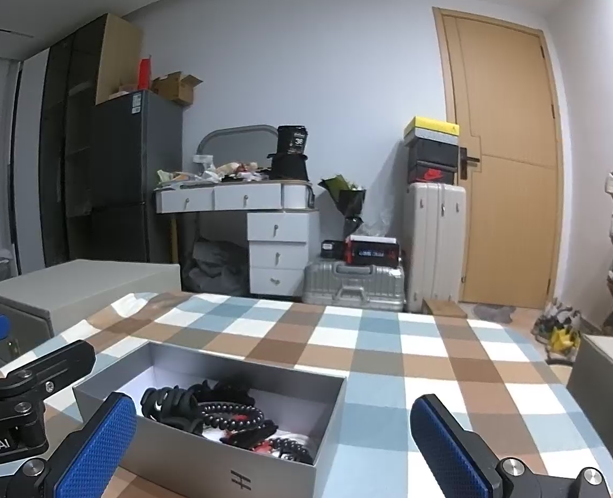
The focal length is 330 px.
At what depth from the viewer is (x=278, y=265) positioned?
179.9 centimetres

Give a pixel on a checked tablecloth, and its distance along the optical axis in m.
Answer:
[399,356], 0.391 m

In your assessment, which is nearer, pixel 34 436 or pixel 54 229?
pixel 34 436

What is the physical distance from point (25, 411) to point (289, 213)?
1688mm

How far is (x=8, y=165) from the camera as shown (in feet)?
6.87

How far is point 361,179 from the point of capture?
208.6 centimetres

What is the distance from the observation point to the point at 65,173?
2055 millimetres

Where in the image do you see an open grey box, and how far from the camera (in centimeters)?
(212, 473), 14.9 centimeters

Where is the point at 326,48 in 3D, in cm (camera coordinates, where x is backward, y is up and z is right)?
(-198.7, 140.6, 17.1)

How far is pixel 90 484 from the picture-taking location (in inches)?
2.18

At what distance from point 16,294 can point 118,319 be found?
0.26 m

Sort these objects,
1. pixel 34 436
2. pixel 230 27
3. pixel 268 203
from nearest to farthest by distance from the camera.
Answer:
pixel 34 436
pixel 268 203
pixel 230 27

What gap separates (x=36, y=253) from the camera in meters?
2.24

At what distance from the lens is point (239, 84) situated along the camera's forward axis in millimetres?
2140

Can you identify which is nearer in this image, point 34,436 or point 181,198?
point 34,436

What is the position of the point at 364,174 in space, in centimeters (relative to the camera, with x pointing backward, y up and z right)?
(-208.0, 48.4, 37.8)

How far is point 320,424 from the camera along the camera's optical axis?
0.23 metres

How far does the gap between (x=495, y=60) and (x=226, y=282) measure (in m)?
2.43

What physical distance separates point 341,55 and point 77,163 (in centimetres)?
206.7
